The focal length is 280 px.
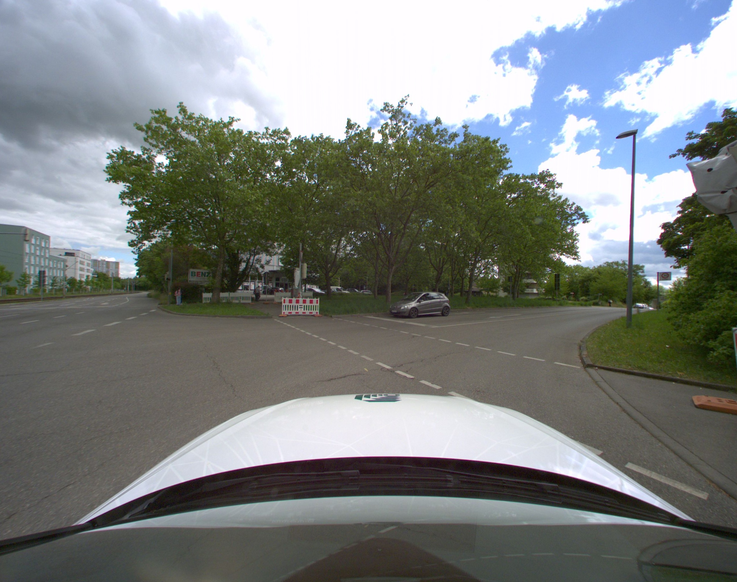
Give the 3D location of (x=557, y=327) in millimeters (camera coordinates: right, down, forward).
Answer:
(8062, 1651, 12107)

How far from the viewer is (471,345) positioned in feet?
26.0

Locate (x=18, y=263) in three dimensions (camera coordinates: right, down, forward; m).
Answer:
(-94.04, -6.93, 73.12)

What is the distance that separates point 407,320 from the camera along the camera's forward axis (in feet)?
48.9

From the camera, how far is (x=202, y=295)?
24748 millimetres

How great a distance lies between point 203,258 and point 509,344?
94.0ft

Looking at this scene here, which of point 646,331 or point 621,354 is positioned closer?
point 621,354

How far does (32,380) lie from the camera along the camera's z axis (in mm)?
4553

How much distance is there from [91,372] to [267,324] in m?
7.59

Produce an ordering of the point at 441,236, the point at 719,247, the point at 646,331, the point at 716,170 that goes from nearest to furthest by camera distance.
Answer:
1. the point at 716,170
2. the point at 719,247
3. the point at 646,331
4. the point at 441,236

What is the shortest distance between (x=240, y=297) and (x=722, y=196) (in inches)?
1100

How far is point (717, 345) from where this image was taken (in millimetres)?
4780

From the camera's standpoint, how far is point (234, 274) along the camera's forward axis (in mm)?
29308

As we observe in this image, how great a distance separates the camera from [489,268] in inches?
2219

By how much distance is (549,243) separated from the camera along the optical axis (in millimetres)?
31944

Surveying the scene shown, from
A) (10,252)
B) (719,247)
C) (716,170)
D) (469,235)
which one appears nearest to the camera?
(716,170)

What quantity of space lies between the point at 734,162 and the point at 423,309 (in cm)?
1433

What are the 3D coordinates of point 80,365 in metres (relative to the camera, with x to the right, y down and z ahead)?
(-5.80, 1.48, 5.46)

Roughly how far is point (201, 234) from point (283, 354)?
72.8 feet

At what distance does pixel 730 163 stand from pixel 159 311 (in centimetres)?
2531

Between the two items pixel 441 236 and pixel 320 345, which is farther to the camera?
pixel 441 236

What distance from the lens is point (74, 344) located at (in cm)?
752

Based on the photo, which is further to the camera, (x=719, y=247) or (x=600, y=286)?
(x=600, y=286)
